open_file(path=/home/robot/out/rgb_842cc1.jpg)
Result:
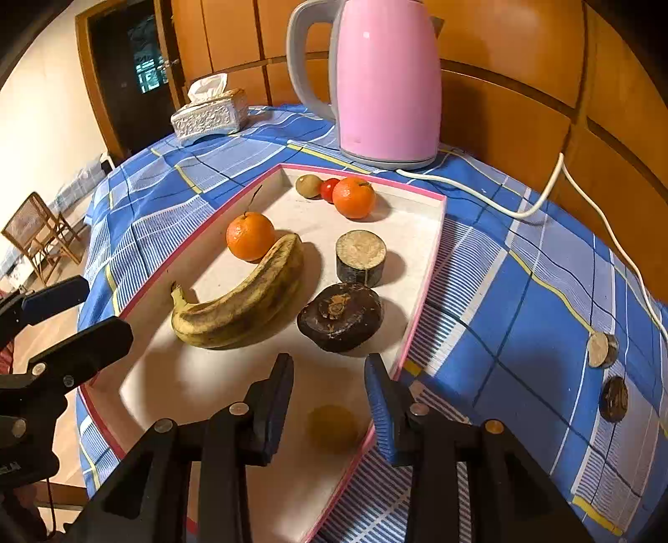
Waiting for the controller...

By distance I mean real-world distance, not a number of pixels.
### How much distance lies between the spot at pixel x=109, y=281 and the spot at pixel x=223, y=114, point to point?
It comes to 17.6 inches.

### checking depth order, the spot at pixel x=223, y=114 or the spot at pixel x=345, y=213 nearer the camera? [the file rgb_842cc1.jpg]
The spot at pixel x=345, y=213, by the look of it.

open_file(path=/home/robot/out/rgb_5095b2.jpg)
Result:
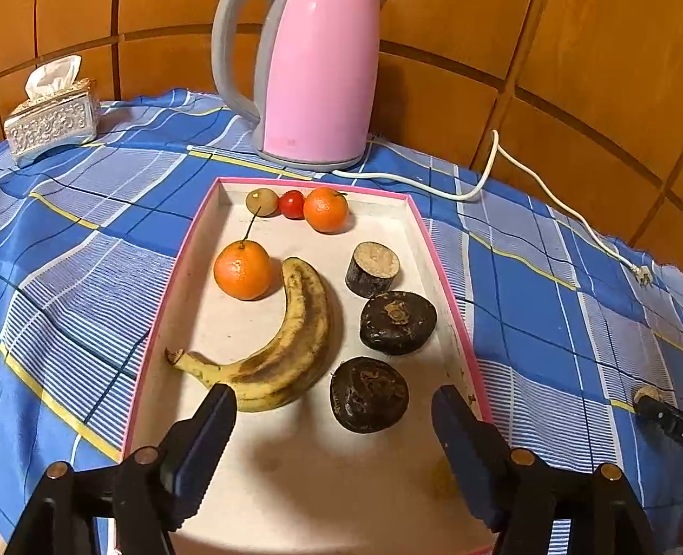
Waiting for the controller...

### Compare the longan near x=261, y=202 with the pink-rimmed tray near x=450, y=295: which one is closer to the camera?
The closer one is the pink-rimmed tray.

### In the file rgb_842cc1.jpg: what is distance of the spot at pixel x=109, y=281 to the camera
It's 8.0 inches away.

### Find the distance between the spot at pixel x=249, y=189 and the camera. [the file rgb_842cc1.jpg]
Close to 9.3 inches.

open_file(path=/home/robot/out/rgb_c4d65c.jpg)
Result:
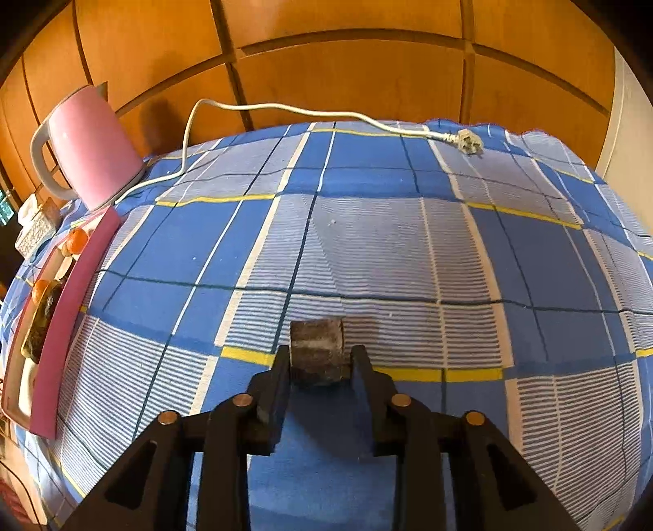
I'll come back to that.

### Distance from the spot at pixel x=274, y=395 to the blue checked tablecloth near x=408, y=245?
Just about 5.4 inches.

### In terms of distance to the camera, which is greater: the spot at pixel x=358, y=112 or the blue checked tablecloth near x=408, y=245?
Looks like the spot at pixel x=358, y=112.

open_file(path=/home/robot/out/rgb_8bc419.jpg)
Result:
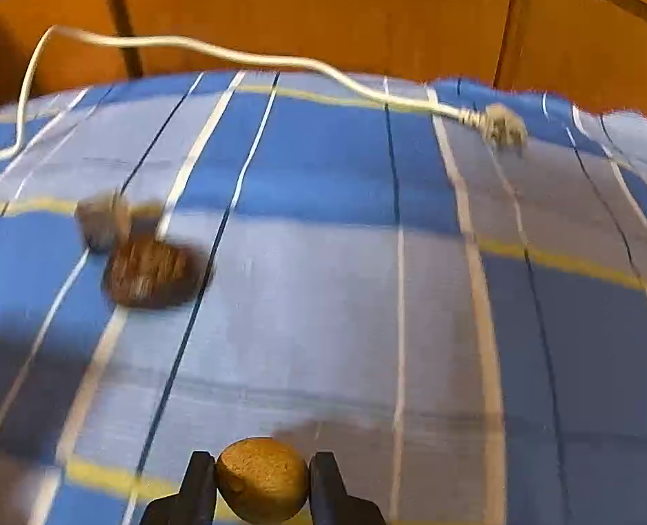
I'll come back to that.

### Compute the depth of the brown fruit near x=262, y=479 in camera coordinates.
The camera is 3.9 inches from the brown fruit near x=262, y=479.

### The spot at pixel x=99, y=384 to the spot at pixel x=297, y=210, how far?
Somewhere around 5.5 inches.

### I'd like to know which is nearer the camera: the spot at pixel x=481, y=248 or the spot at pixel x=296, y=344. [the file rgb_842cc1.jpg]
The nearer one is the spot at pixel x=296, y=344.

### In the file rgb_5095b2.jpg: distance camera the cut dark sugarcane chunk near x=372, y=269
It's roughly 9.1 inches from the lens.

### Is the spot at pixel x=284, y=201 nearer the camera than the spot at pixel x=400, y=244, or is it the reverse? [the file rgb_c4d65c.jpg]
I'd say the spot at pixel x=400, y=244.

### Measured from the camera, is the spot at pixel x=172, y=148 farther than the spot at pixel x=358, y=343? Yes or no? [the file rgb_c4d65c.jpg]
yes

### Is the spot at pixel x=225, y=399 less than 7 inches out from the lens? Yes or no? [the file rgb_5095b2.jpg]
yes

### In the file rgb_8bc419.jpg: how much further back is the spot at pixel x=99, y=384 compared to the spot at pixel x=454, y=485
Estimated 0.8 inches.

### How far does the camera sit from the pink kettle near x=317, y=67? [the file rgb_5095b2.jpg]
Depth: 11.4 inches.

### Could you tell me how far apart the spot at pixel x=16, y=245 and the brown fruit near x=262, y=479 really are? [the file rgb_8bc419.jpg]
Somewhere around 8.7 inches.

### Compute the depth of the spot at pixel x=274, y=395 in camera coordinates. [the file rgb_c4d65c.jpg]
It's 3.2 inches away.

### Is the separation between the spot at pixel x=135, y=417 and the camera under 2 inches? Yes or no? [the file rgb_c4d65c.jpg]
no

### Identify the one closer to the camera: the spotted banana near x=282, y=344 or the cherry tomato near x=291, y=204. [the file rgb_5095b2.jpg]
The spotted banana is nearer the lens.

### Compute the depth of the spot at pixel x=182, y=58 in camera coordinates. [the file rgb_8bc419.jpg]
15.6 inches or so.

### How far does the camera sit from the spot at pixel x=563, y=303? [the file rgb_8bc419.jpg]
Maybe 8.0 inches.

